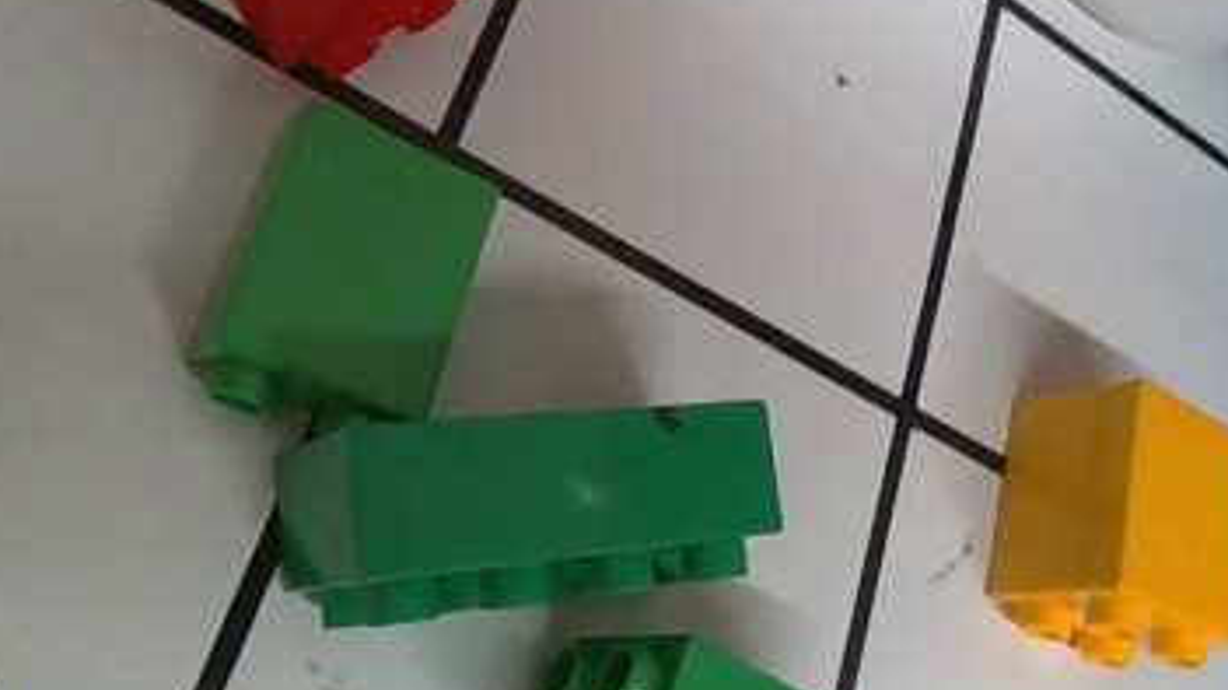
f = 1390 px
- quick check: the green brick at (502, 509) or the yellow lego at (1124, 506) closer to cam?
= green brick
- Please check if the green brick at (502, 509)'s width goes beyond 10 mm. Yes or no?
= Yes.
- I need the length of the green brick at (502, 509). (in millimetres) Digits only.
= 68
